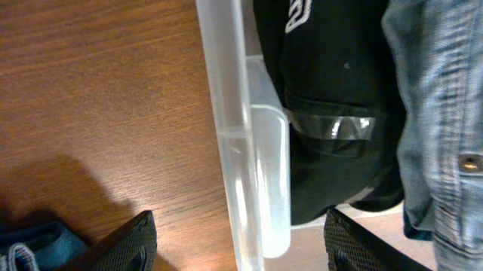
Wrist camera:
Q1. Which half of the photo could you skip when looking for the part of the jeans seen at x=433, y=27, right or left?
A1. left

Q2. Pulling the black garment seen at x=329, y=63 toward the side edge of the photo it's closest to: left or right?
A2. right

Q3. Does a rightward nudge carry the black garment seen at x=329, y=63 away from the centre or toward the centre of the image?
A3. away from the centre

